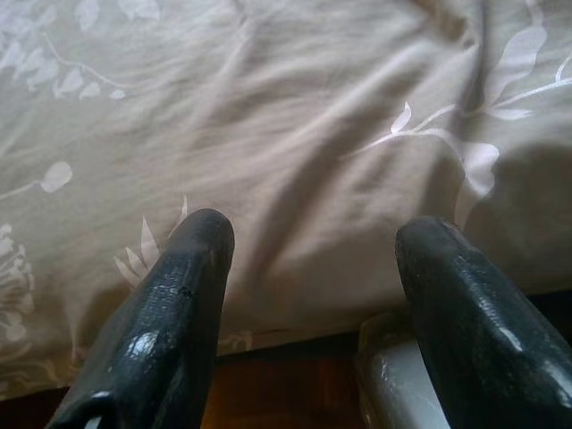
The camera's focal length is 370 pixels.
<question>Determine whether the surface at (x=455, y=251) or the surface at (x=248, y=18) is closer to the camera.
[A] the surface at (x=455, y=251) [B] the surface at (x=248, y=18)</question>
<answer>[A]</answer>
<question>For this image, determine the depth of the sheet at pixel (x=295, y=108).
[A] 5.7 in [B] 3.8 in [C] 8.5 in [D] 12.8 in</question>
<answer>[C]</answer>
<question>What is the distance between the camera and the surface at (x=65, y=370)?
[A] 17.6 in [B] 10.1 in</question>
<answer>[B]</answer>
<question>What distance separates the surface at (x=59, y=273) from the camera?
[A] 8.6 in [B] 4.0 in</question>
<answer>[A]</answer>
